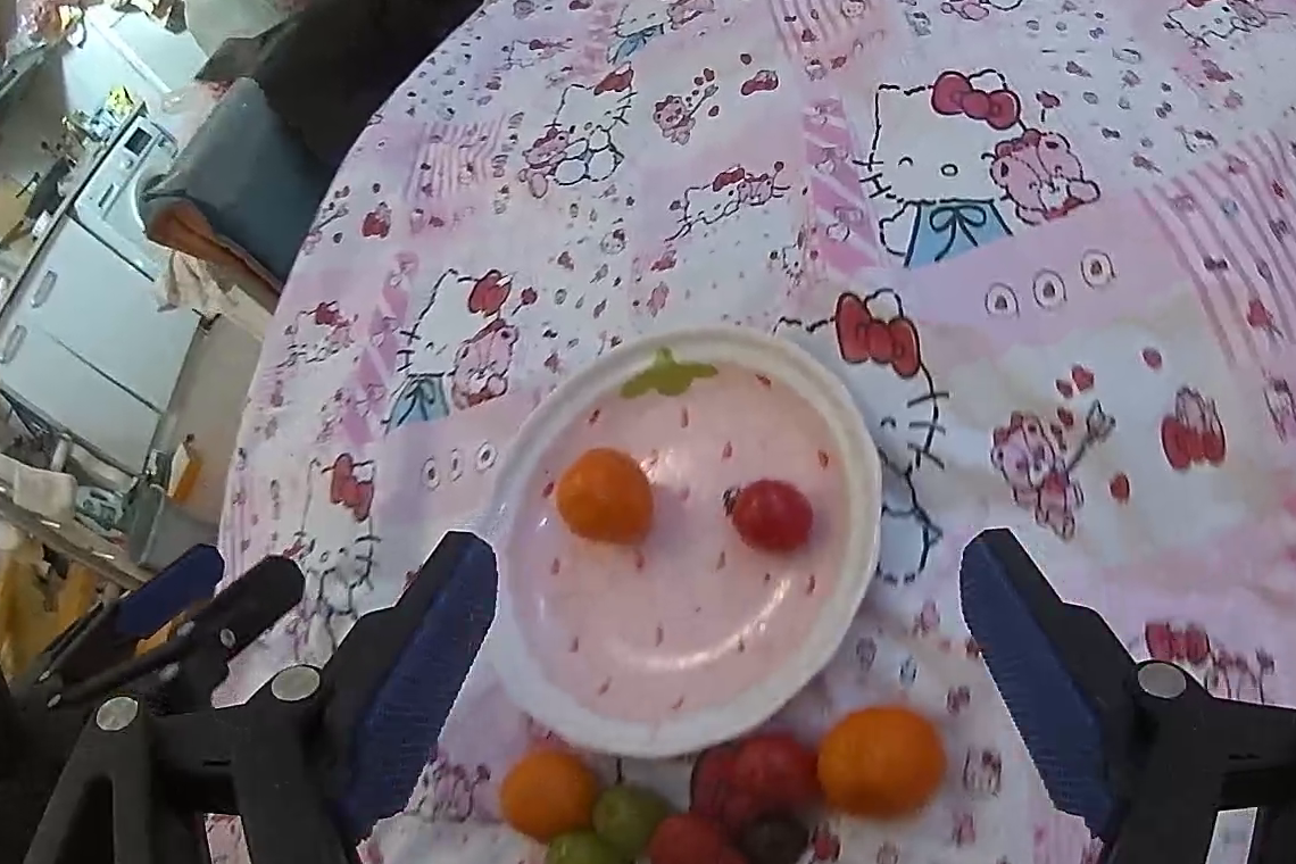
**If someone accidentally deleted half the image and the part of the washing machine at (146, 149) survived, which half went, right or left?
A. right B. left**
A

**Which direction, right or left, would you tug the washing machine at (146, 149) to get it farther from the middle of the image?
A. left B. right**
A

